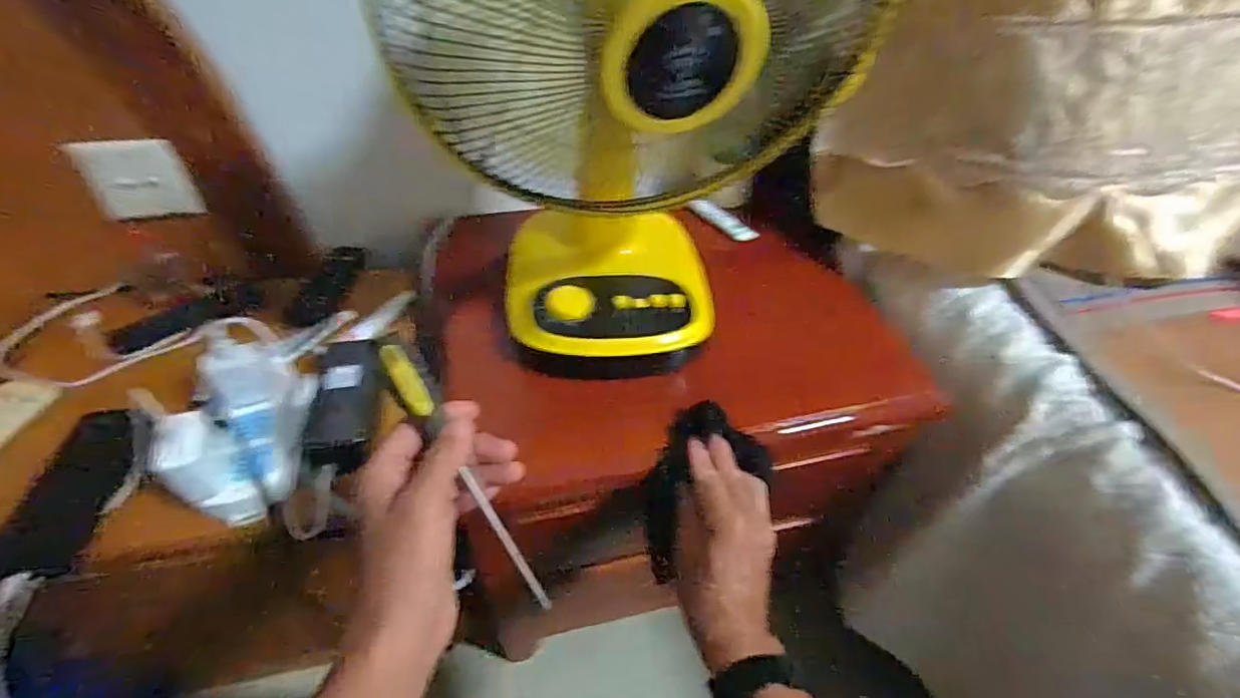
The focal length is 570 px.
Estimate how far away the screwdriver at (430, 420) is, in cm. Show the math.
Opposite edges: (394, 341), (538, 604)
Real span across the line of sight ≈ 19.6 cm
Span in the image = √((538 − 394)² + (604 − 341)²) = 300 px
Distance = focal length × real span ÷ span in the image = 570 × 19.6 ÷ 300 = 37.2 cm
